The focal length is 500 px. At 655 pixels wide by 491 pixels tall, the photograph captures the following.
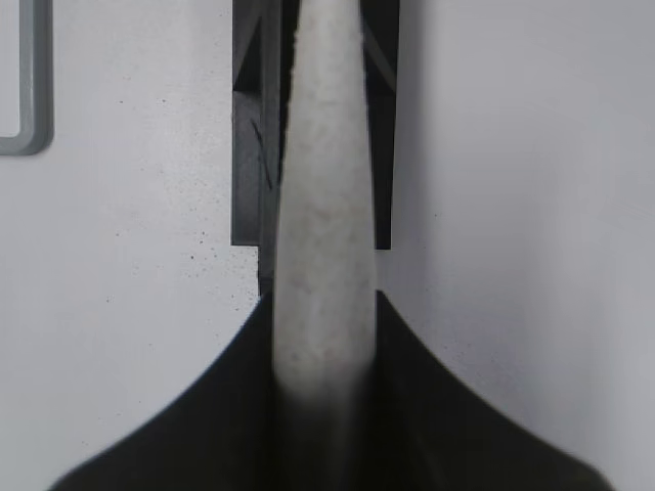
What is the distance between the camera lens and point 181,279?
9.92 inches

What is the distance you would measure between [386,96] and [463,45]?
44 millimetres

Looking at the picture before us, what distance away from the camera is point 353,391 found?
0.09m

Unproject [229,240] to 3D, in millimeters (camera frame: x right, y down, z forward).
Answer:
(-50, 7, 250)

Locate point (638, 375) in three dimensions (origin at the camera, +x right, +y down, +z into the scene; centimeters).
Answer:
(15.7, 7.6, 25.8)

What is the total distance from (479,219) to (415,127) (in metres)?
0.06

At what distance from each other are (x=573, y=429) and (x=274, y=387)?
23.0 centimetres

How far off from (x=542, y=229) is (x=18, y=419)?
0.28 metres

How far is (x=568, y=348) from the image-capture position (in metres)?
0.26

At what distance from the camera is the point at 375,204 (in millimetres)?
245

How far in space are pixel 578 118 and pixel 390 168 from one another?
9.4 centimetres

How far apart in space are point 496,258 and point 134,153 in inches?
7.32

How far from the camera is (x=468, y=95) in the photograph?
24.4 centimetres

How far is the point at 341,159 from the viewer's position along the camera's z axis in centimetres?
8.5

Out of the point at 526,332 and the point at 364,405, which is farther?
the point at 526,332

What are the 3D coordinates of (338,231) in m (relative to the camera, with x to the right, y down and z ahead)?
(0.001, 0.001, 0.085)

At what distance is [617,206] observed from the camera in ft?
0.82

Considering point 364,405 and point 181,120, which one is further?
point 181,120

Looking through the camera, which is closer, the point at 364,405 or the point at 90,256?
the point at 364,405

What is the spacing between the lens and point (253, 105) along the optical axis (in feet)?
0.79

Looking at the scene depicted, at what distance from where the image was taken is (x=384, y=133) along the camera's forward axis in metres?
0.24
